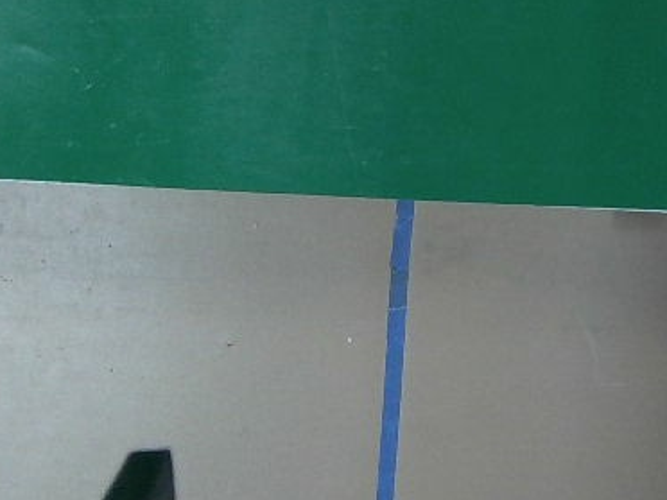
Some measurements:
What's the along-axis gap between the gripper tips and the green conveyor belt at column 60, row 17?

8.9 inches

how do i move the hand so it points straight at the green conveyor belt, left/right and up/down

5.8 inches to the left and 3.9 inches up

